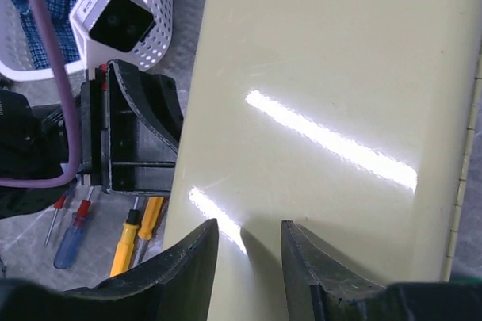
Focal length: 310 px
I need to move sideways to line up with the white basket seen at 17,66, and the move is 12.0 inches left.
The gap from the gripper tips to the screwdriver seen at 71,242 is around 14.8 inches.
The photo places the white basket seen at 17,66 at a depth of 15.4 inches.
